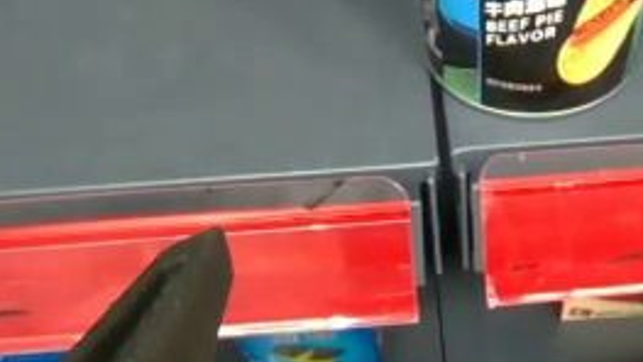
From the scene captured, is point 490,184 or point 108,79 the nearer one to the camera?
point 490,184

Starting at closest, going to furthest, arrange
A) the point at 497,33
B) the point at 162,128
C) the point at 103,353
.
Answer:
the point at 103,353 → the point at 497,33 → the point at 162,128

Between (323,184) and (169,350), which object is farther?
(323,184)

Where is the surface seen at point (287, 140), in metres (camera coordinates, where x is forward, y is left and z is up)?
(0.243, 0.009, 0.011)

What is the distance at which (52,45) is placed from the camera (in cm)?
28.5

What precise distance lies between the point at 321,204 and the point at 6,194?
0.088m

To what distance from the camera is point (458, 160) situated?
0.229 m

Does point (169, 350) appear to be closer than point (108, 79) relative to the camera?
Yes

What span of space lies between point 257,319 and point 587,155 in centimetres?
10.9

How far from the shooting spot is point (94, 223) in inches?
9.43

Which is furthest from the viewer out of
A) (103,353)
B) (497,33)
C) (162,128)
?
(162,128)

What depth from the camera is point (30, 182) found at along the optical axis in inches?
9.75

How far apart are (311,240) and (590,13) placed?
9.9 cm

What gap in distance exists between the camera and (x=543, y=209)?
0.224 meters

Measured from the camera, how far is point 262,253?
23.5 cm

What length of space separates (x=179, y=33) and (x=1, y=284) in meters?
0.096

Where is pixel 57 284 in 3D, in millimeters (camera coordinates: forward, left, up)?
(245, 74, -31)

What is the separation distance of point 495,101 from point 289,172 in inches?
2.45

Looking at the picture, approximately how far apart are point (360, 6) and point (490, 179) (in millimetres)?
85

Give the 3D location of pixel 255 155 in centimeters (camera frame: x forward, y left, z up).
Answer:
(24.1, 1.8, 0.7)

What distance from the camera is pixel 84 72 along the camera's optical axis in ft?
0.901

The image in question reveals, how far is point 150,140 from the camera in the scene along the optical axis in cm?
25.1

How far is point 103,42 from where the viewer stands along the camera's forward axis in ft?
0.928
